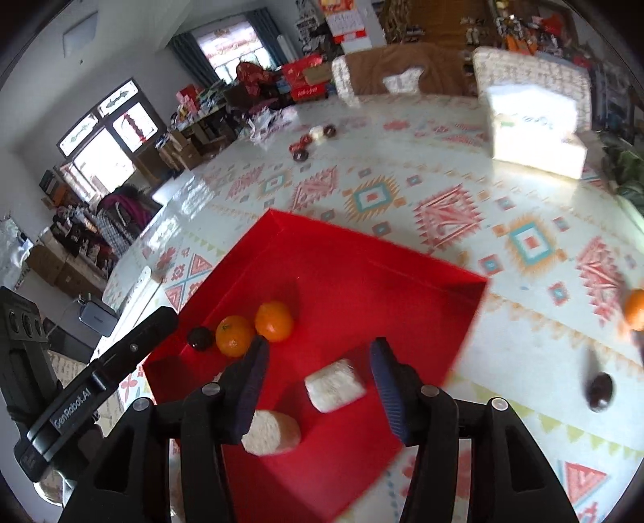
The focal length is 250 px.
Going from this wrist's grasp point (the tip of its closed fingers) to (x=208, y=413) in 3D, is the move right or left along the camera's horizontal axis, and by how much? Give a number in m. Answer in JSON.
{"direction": "left", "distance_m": 0.035}

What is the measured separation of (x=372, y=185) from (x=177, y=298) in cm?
30.0

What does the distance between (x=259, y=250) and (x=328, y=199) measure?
10.7 centimetres

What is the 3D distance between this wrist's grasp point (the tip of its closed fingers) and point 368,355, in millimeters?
58

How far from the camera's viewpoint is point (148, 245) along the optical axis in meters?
0.48

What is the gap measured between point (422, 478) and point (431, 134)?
0.42m

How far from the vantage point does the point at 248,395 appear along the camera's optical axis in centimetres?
8.1

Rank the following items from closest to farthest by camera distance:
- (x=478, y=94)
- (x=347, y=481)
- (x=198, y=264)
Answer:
(x=347, y=481) → (x=198, y=264) → (x=478, y=94)

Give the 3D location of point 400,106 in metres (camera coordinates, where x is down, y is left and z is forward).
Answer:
(-0.374, -0.179, 0.422)

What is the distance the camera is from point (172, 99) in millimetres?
3422

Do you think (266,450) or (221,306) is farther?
(221,306)

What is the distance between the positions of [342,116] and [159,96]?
17.648 feet

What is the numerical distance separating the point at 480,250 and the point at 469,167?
0.447ft

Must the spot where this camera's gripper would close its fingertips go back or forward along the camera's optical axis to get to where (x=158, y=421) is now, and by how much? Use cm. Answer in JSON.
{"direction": "back", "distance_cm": 7.2}

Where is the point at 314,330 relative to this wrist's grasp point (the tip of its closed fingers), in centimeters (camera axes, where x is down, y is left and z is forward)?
(0.7, 0.4, 7.0)

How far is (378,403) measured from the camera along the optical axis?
0.486 ft

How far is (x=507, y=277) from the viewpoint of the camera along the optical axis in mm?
160

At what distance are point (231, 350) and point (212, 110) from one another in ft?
12.71

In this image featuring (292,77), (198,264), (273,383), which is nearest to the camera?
(273,383)

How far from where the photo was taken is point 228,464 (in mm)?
152

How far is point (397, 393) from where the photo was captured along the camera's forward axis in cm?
7.6

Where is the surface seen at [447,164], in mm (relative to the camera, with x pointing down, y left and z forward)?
(-146, -166, 262)

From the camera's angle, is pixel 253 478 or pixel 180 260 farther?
pixel 180 260

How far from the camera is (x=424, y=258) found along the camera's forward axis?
0.540 feet

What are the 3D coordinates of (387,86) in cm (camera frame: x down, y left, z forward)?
(-63.0, -23.0, 61.1)

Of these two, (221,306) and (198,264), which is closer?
(221,306)

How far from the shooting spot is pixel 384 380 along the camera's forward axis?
0.296ft
